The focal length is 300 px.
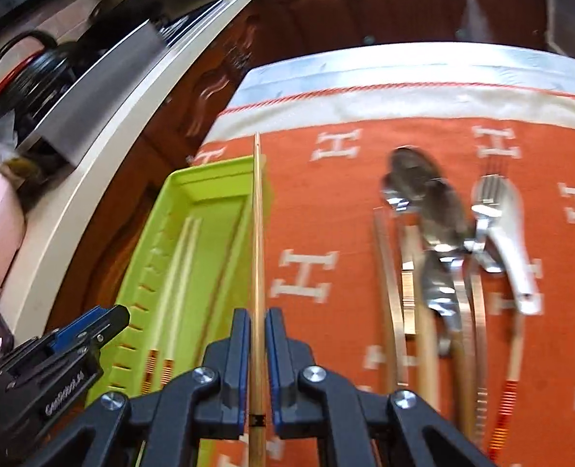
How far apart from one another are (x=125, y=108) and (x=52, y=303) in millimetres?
306

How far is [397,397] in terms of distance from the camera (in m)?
0.070

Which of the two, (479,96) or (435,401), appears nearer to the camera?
(435,401)

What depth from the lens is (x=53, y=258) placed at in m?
0.259

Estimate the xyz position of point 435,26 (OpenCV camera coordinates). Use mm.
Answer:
(558, -741, 777)

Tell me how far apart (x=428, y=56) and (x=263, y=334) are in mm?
446

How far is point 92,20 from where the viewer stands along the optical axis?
1.667 feet

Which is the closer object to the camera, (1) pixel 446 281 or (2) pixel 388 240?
(1) pixel 446 281

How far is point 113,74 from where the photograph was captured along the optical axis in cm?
38.2

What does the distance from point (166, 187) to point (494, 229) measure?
31.6 cm

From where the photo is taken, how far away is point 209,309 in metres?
0.251

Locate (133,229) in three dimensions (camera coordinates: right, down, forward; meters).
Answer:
(-0.233, -0.007, 0.405)

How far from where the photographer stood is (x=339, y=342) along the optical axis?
20.0 centimetres

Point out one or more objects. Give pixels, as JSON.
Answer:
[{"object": "tan chopstick", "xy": [258, 245]}]

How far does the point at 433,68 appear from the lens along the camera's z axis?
1.082 feet

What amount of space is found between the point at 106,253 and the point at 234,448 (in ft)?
1.023

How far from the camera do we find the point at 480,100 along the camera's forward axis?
0.879 ft
